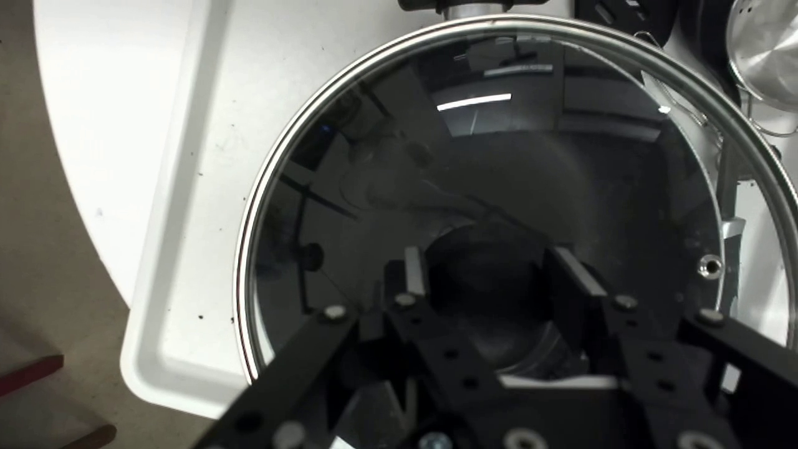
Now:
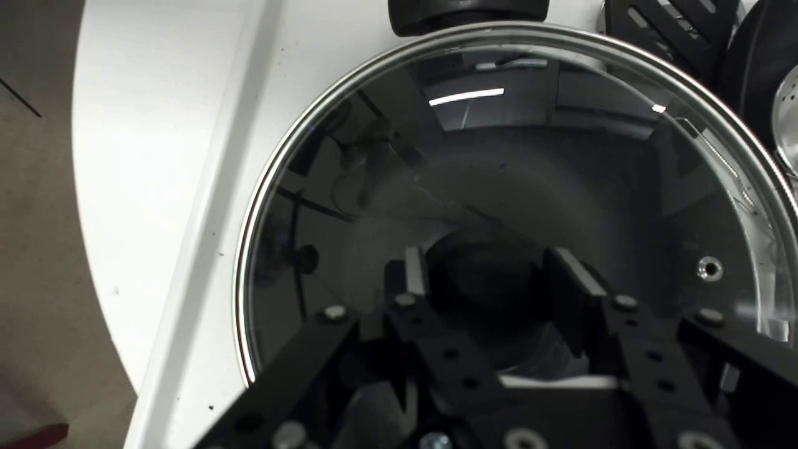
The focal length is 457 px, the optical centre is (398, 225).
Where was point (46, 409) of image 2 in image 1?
[39, 342]
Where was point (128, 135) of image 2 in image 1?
[97, 57]
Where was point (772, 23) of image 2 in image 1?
out of view
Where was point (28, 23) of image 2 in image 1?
out of view
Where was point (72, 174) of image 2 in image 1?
[39, 108]
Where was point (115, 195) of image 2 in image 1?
[89, 119]
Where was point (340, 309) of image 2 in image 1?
on the gripper
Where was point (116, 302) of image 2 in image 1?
[101, 224]
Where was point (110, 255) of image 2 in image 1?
[91, 179]
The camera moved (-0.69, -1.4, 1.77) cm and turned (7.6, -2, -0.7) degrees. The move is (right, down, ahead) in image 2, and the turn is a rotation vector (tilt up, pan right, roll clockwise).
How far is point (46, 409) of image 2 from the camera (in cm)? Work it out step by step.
Same point in image 1: (39, 342)
Lens distortion: small
Corrected for the turn = (39, 342) rotated by (-7.6, 2, 0.7) degrees = (48, 401)
Parallax in y = 401 - 409 = -8 px, too small to triangulate
Depth by eye ≈ 107.2 cm
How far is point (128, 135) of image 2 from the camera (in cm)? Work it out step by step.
Same point in image 1: (97, 57)
Lens distortion: small
Corrected for the turn = (97, 57) rotated by (-7.6, 2, 0.7) degrees = (132, 122)
Parallax in y = 122 - 135 = -13 px
Pixels from centre = 122 - 225 = -103 px
Depth = (focal length × move down - pixels from centre × move ahead) / parallax = (457 × (-1.4) - (-103) × 1.77) / (-13) = (-639.8 - (-182.31)) / (-13) = -457.49 / (-13) = 35.2 cm
